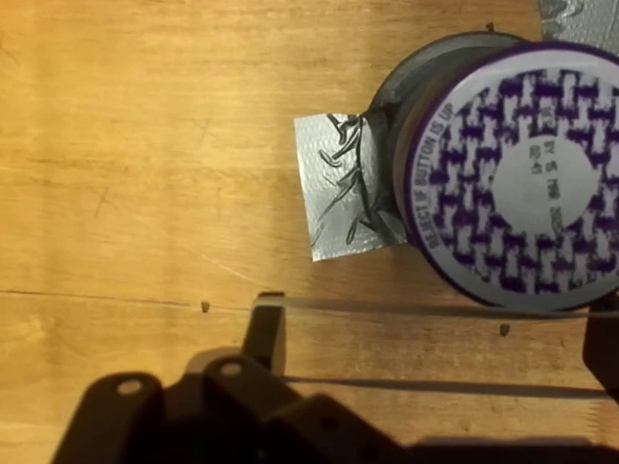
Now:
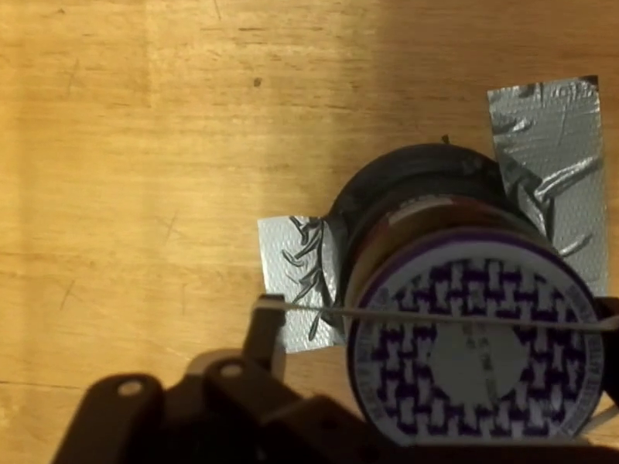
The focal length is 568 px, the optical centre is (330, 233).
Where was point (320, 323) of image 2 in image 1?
[359, 227]
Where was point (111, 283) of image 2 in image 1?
[145, 189]
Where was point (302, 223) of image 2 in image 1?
[340, 121]
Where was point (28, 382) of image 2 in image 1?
[64, 293]
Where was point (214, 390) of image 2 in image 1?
on the gripper
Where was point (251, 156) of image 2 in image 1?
[287, 52]
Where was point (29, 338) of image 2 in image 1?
[64, 248]
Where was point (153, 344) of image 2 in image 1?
[188, 252]
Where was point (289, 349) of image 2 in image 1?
[327, 255]
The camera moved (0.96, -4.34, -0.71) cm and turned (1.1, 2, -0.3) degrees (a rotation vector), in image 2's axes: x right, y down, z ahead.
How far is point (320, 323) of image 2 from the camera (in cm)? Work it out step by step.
Same point in image 1: (359, 227)
Lens distortion: small
Without the rotation = (359, 227) rotated by (-1.1, -2, 0.3) degrees = (339, 238)
Disparity in y = 238 - 323 = -85 px
Pixels from centre = 238 - 233 = 5 px
Depth = (focal length * move down - pixels from centre * move ahead) / disparity = (568 * (-4.34) - 5 * (-0.71)) / (-85) = (-2465.12 - (-3.55)) / (-85) = -2461.57 / (-85) = 29.0 cm
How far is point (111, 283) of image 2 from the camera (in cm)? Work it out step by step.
Same point in image 1: (145, 189)
Lens distortion: small
Without the rotation = (145, 189) rotated by (-1.1, -2, 0.3) degrees = (123, 198)
Disparity in y = 198 - 283 = -85 px
Pixels from centre = 198 - 233 = -35 px
Depth = (focal length * move down - pixels from centre * move ahead) / disparity = (568 * (-4.34) - (-35) * (-0.71)) / (-85) = (-2465.12 - 24.85) / (-85) = -2489.97 / (-85) = 29.3 cm
